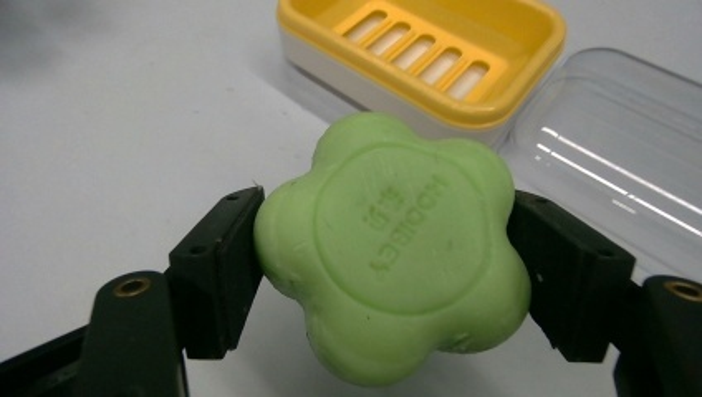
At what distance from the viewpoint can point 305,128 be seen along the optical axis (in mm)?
185

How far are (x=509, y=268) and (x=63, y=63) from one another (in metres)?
0.258

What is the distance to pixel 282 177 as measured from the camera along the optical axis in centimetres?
17.1

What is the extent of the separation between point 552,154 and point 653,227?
0.052 meters

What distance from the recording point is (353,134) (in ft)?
0.256

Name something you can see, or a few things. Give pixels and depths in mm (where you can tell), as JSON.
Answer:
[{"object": "soap dish", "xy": [431, 53], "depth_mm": 200}, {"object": "clear lid", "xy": [611, 157]}, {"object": "flower-shaped soap", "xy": [393, 252], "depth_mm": 69}]

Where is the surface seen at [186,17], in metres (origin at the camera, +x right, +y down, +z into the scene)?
(-0.105, -0.116, 0.229)

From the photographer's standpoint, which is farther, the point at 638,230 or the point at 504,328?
the point at 638,230

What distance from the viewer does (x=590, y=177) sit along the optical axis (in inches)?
6.68

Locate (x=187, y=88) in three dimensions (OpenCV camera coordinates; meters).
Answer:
(-0.090, -0.061, 0.198)

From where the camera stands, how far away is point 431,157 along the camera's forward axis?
74 millimetres

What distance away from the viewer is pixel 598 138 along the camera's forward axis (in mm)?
181

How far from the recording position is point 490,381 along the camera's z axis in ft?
0.424

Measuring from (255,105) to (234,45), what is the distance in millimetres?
51

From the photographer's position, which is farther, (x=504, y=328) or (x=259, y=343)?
(x=259, y=343)

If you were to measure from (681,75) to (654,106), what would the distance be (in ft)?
0.119

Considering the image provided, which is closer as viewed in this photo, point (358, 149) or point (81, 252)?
point (358, 149)

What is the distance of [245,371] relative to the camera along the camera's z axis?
0.131 meters
